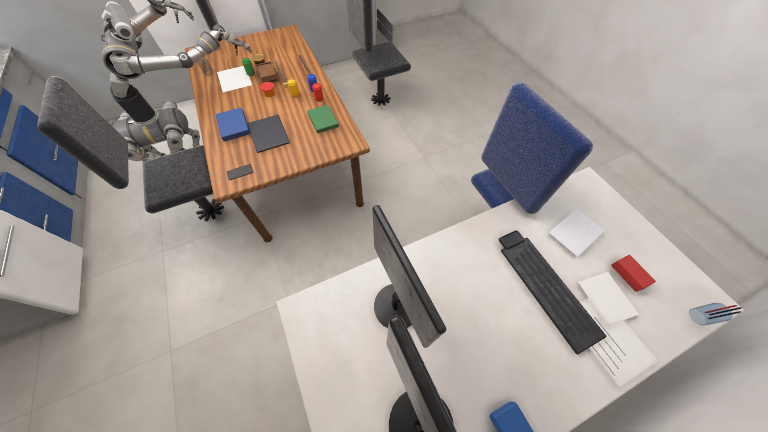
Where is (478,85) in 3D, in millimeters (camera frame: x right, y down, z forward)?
(1133, -1564, 3445)

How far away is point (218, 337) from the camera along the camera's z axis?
198.2 cm

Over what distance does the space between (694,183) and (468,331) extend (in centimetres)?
280.5

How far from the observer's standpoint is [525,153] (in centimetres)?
146.3

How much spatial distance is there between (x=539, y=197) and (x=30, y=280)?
3.034m

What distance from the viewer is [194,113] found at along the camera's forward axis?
314.6cm

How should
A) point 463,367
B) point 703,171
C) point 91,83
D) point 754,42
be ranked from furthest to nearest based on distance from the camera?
point 91,83
point 703,171
point 754,42
point 463,367

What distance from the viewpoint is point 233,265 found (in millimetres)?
2251

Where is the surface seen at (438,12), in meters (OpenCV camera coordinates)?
(0.812, -3.030, 4.280)

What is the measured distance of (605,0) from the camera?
2676 mm

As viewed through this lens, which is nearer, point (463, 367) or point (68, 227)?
point (463, 367)

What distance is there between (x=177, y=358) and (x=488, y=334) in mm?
1989

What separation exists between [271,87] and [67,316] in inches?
86.15

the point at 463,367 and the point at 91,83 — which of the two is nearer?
the point at 463,367

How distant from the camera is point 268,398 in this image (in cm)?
180.3

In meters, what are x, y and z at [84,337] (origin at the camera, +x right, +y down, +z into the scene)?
(-2.057, 0.835, 1.974)

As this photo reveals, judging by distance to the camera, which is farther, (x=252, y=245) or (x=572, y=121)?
(x=572, y=121)

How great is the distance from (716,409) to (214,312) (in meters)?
2.725

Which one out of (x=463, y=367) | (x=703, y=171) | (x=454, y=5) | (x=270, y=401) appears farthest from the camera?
(x=454, y=5)

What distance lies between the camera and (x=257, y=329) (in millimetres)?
2011

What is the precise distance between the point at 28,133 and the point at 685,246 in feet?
17.342

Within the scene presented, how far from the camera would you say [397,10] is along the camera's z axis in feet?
13.116

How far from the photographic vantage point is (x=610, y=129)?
9.999 ft
